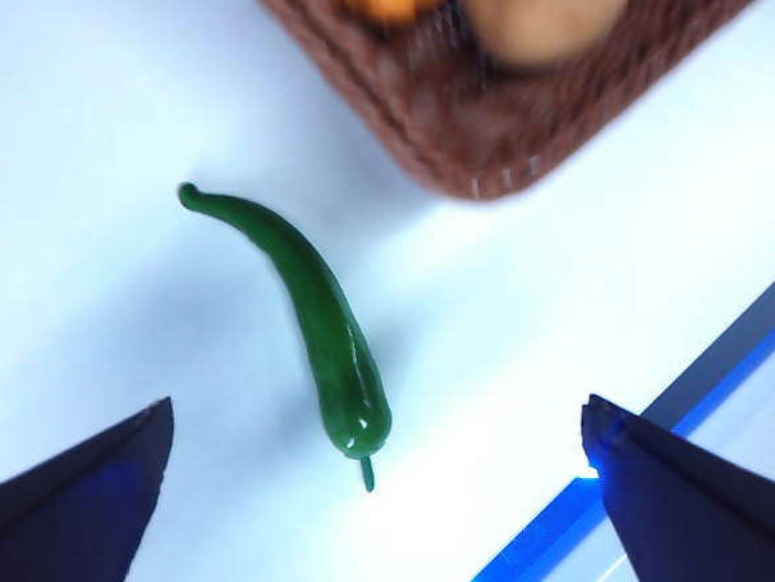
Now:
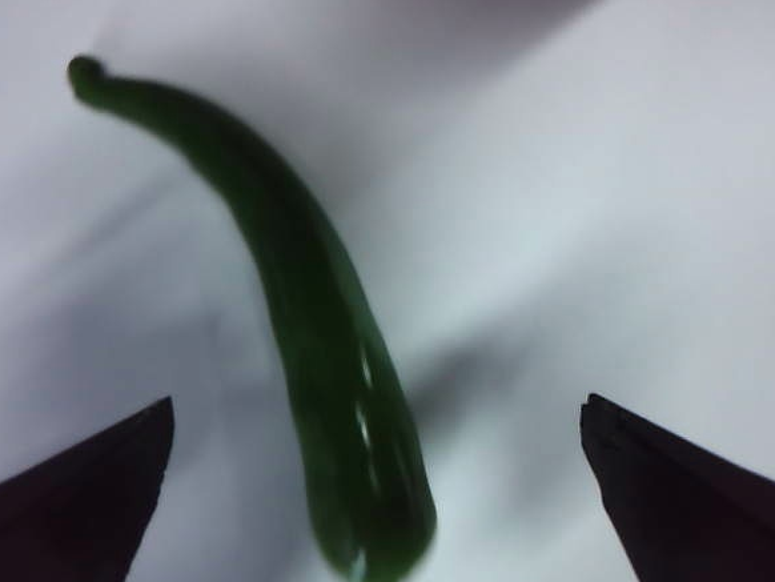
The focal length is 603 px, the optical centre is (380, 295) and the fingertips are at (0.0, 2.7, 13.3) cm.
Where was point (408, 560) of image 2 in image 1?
[377, 442]
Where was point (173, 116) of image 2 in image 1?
[239, 213]
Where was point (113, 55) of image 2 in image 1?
[200, 182]
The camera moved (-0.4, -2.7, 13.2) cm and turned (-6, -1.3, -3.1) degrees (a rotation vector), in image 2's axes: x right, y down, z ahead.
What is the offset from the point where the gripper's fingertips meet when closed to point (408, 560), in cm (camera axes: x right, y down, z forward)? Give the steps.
In image 1: (377, 442)
Lens distortion: small
With the camera's turn undone = (377, 442) rotated by (6, 1.3, 3.1) degrees = (385, 377)
Shift in y = 377 - 560 = -183 px
Pixels from centre = 377 - 295 = 82 px
Depth = (focal length * move down - pixels from centre * move ahead) / shift = (603 * (-2.7) - 82 * 13.2) / (-183) = (-1628.1 - 1082.4) / (-183) = -2710.5 / (-183) = 14.8 cm
Right of the camera = (x - centre x) * depth / focal length = (408 - 380) * 14.8 / 603 = 0.7 cm
Down from the camera = (y - centre y) * depth / focal length = (560 - 295) * 14.8 / 603 = 6.5 cm
Offset = (right, down, depth) - fingertips = (0.7, 6.5, 14.8) - (0.0, 2.7, 13.3) = (0.7, 3.8, 1.5) cm
Between the fingers? no
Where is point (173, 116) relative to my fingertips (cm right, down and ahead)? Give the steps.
In image 1: (239, 213)
Lens distortion: small
With the camera's turn undone = (239, 213) rotated by (6, 1.3, 3.1) degrees = (257, 141)
Shift in x = 257 - 173 = 84 px
Pixels from centre = 257 - 380 = -123 px
Depth = (focal length * move right - pixels from centre * move ahead) / shift = (603 * (-0.4) - (-123) * 13.2) / 84 = (-241.2 - (-1623.6)) / 84 = 1382.4 / 84 = 16.5 cm
Right of the camera = (x - centre x) * depth / focal length = (173 - 380) * 16.5 / 603 = -5.7 cm
Down from the camera = (y - centre y) * depth / focal length = (116 - 295) * 16.5 / 603 = -4.9 cm
Offset = (right, down, depth) - fingertips = (-5.7, -4.9, 16.5) - (0.0, 2.7, 13.3) = (-5.7, -7.6, 3.2) cm
Between the fingers? no
